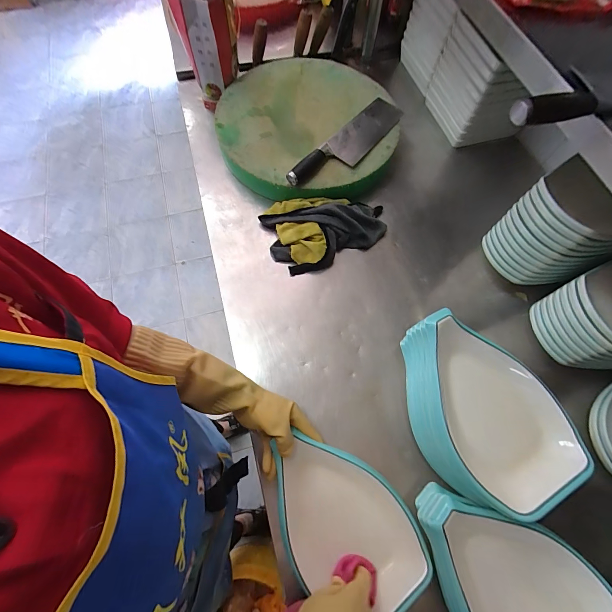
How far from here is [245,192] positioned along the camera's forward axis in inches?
26.93

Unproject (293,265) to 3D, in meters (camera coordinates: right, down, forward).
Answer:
(-0.025, -0.081, 0.614)

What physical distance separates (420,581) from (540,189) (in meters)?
0.576

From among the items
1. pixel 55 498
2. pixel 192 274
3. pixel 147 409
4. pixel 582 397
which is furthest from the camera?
pixel 192 274

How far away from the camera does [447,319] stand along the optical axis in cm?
43.2

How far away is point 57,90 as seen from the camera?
184.8 centimetres

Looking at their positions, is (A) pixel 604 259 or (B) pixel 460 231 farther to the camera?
(B) pixel 460 231

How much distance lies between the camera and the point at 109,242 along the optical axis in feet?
4.958

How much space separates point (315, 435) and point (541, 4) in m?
0.717

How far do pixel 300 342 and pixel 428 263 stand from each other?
1.039 ft

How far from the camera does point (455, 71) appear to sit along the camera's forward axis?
0.770m

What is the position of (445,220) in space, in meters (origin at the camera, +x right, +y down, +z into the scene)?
(0.313, -0.192, 0.689)

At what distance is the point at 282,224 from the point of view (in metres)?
0.623

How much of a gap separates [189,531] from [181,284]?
129.2cm

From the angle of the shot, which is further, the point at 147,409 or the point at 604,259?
the point at 604,259

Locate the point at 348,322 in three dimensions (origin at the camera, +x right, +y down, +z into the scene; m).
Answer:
(0.080, 0.031, 0.582)

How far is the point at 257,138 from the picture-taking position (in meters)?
0.671

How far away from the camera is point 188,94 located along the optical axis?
0.775m

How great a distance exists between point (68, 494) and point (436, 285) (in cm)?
63.1

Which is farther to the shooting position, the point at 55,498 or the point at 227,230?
the point at 227,230

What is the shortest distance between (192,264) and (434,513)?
1.363 meters

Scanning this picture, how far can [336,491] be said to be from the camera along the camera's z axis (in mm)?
468

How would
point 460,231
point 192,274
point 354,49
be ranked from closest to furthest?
point 460,231 < point 354,49 < point 192,274
